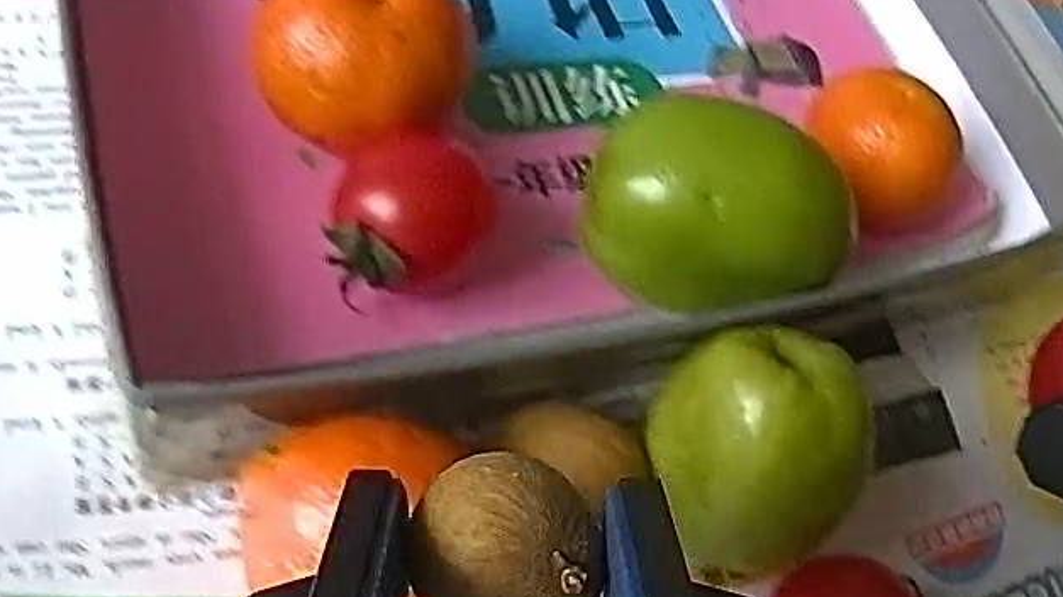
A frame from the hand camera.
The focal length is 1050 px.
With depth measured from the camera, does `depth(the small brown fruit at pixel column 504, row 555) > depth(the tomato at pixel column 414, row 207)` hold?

No

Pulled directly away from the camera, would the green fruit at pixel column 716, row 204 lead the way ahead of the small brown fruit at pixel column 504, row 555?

Yes

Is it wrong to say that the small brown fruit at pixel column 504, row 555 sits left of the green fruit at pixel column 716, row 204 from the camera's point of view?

No

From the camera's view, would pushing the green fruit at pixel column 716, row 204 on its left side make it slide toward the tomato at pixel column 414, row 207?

No

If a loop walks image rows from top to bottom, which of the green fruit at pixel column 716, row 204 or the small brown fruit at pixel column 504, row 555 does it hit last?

The small brown fruit

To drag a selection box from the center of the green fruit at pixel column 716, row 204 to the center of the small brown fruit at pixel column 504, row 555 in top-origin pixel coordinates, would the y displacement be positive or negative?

Positive

